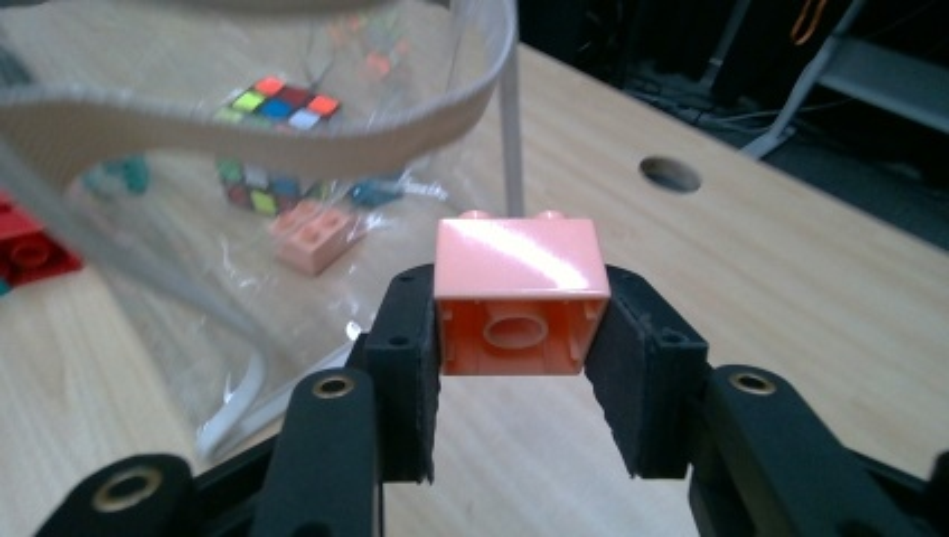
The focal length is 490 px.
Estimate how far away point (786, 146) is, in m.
1.79
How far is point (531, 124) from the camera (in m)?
0.42
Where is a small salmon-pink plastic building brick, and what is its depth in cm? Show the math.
Position in the image: (520, 294)
Opposite edges: (435, 296), (609, 296)
Span in the image = 609 − 435 = 174 px
True span ≈ 3.0 cm
Depth = focal length × true span / span in the image = 490 × 3.0 / 174 = 8.4 cm
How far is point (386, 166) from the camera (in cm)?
13.4
